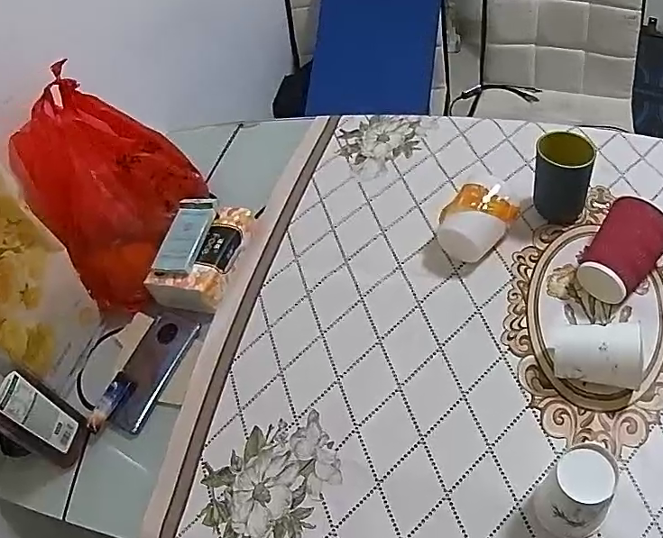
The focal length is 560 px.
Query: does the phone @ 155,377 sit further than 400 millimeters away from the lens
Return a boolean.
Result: True
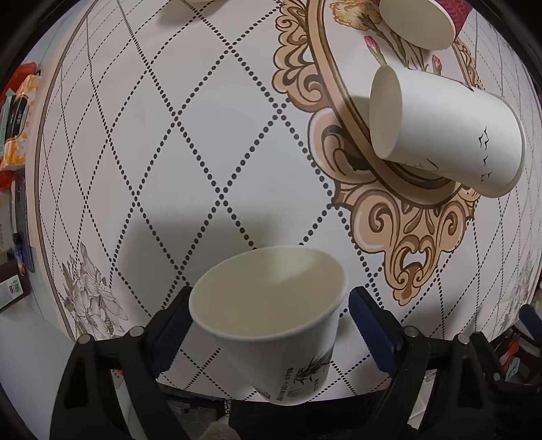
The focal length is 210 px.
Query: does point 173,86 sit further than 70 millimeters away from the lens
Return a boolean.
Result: True
